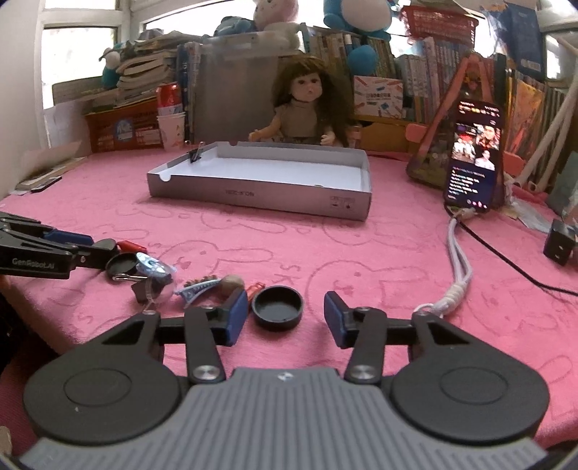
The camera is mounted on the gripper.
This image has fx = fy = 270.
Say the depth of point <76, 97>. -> Maybe 0.627m.
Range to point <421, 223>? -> It's about 0.297m away.
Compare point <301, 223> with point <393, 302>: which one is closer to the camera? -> Point <393, 302> is closer.
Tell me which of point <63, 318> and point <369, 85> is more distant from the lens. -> I'd go with point <369, 85>.
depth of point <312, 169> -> Estimated at 0.462m.
